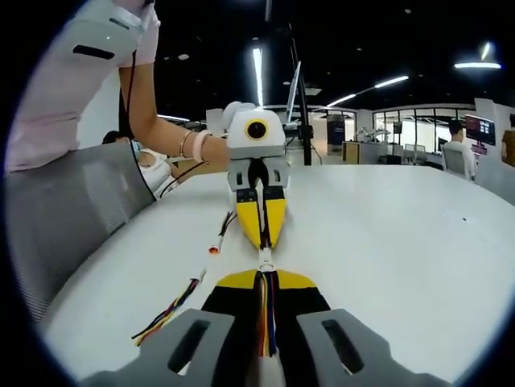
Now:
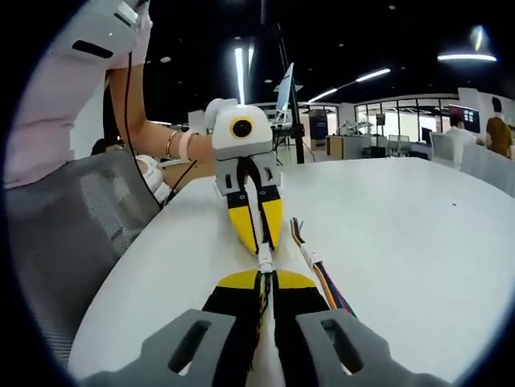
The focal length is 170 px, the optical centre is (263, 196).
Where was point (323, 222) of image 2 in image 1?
[304, 226]
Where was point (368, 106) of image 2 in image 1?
[386, 114]
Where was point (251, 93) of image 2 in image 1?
[269, 95]
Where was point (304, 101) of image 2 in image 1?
[323, 106]
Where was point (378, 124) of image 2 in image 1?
[395, 132]
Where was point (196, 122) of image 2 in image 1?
[214, 121]
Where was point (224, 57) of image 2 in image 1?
[242, 58]
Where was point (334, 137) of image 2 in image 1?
[350, 143]
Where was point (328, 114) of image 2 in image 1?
[346, 120]
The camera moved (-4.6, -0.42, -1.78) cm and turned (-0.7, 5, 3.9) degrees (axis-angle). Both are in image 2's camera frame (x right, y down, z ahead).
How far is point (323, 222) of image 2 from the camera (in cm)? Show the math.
Same point in image 1: (304, 226)
Lens distortion: small
Corrected for the turn = (304, 226) rotated by (0.7, -5, -3.9) degrees = (290, 221)
Shift in x = 290 - 323 = -33 px
Pixels from centre = 290 - 263 = 27 px
Depth = (focal length · move right - pixels from centre · move ahead) / shift = (170 · (-4.6) - 27 · (-1.78)) / (-33) = (-782 - (-48.06)) / (-33) = -733.94 / (-33) = 22.2 cm
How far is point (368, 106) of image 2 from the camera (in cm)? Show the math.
Same point in image 1: (386, 114)
Lens distortion: too large to triangulate
Depth by eye ≈ 473.5 cm
